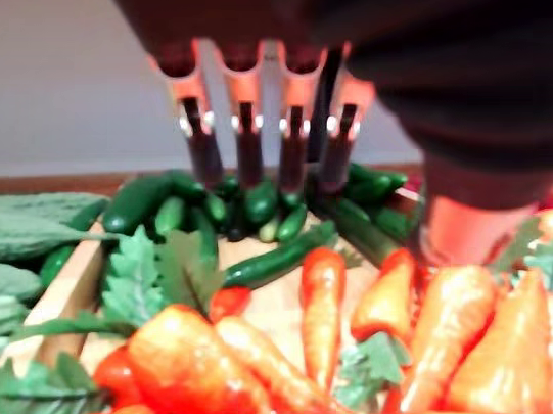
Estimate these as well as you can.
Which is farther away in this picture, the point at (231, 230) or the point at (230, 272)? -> The point at (231, 230).
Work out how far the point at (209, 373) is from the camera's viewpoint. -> Around 5.1 inches.
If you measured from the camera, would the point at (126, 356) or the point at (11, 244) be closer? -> The point at (126, 356).
